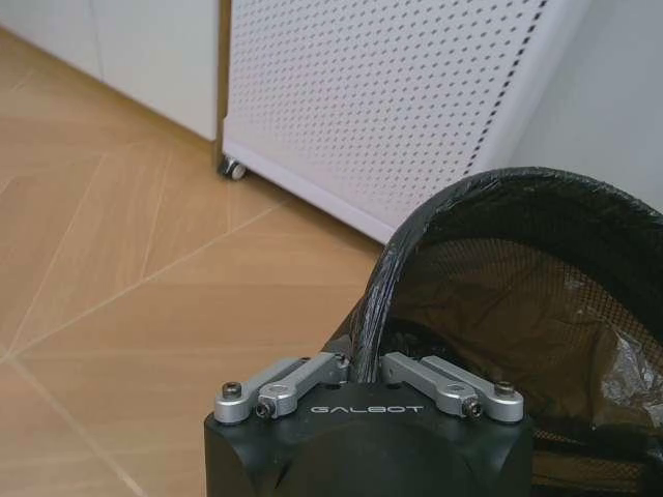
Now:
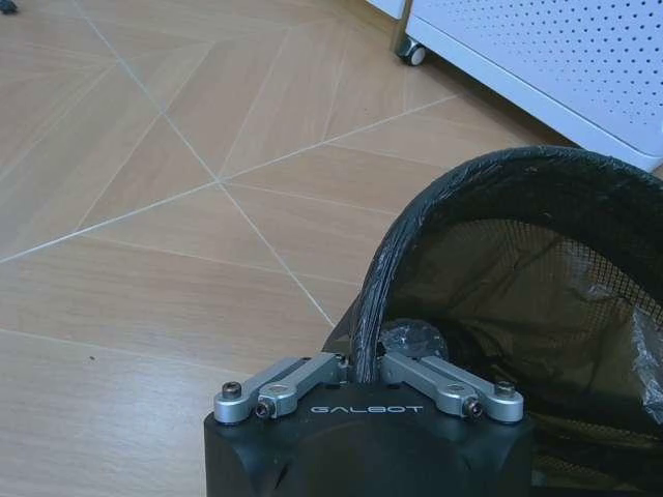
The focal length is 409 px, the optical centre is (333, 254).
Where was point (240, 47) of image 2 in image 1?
[44, 182]
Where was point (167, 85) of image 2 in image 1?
out of view
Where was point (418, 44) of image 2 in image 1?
[235, 161]
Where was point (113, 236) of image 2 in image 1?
out of view
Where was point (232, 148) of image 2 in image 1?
[30, 309]
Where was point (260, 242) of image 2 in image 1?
[64, 425]
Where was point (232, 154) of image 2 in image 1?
[30, 317]
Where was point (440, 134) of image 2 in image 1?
[266, 248]
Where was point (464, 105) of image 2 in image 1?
[288, 213]
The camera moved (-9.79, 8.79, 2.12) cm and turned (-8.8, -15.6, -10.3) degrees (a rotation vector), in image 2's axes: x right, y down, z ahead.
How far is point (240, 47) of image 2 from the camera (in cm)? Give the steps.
Match in image 1: (44, 182)
Lens distortion: small
With the camera's turn undone = (44, 182) rotated by (8.8, 15.6, 10.3) degrees = (198, 92)
Disparity in y = 92 − 47 = 45 px
Pixels from centre = 92 − 254 = -162 px
Depth = (focal length × move down − pixels from centre × move ahead) / disparity = (409 × 8.79 − (-162) × 2.12) / 45 = (3595.11 − (-343.44)) / 45 = 3938.55 / 45 = 87.5 cm
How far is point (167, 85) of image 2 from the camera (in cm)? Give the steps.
Match in image 1: out of view, so can't triangulate
Depth by eye ≈ 74.0 cm
